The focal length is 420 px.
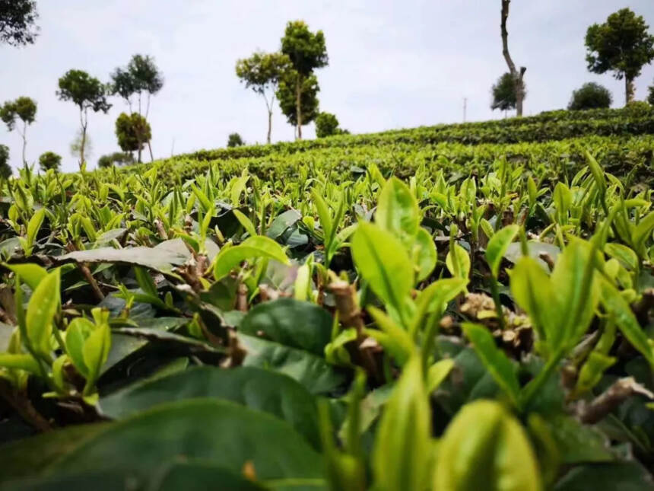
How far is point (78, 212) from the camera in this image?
1311mm

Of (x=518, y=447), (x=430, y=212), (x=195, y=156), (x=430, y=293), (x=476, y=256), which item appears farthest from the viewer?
(x=195, y=156)

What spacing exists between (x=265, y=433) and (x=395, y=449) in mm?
138

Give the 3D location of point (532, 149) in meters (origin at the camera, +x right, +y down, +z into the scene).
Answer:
(2.29, -1.07, 4.73)

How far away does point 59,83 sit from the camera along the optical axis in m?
41.7

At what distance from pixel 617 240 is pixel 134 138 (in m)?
50.5

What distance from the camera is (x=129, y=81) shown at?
145ft

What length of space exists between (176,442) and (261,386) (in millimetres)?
125

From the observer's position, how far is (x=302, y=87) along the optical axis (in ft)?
130

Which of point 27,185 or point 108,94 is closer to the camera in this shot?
point 27,185

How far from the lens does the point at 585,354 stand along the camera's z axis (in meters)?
0.55

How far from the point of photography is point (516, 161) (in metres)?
3.76

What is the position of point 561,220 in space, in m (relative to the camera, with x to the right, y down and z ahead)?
(0.60, -0.06, 1.09)

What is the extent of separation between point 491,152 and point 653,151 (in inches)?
65.5

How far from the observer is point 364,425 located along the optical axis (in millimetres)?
455

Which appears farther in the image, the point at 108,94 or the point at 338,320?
the point at 108,94

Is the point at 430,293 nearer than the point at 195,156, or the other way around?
the point at 430,293

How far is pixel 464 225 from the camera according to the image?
1.29 meters

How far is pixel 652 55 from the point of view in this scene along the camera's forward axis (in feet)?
124

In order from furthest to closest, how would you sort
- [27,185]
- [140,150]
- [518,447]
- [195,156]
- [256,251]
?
[140,150] > [195,156] > [27,185] > [256,251] > [518,447]

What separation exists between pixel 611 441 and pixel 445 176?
2793mm

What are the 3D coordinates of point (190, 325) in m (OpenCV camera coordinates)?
(-0.21, 0.12, 0.65)

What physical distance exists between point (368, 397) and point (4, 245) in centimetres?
126
